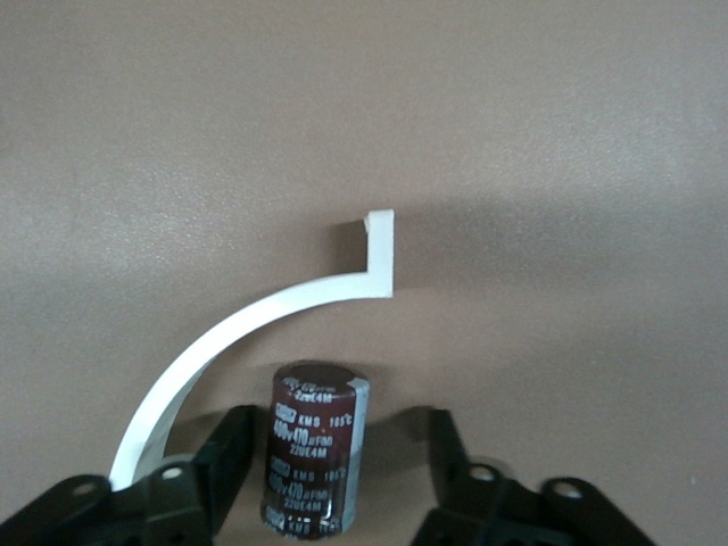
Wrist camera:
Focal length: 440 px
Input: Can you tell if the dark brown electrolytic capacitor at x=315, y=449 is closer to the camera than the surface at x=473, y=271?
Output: Yep.
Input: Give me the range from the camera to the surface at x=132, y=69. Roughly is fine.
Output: 14 centimetres.
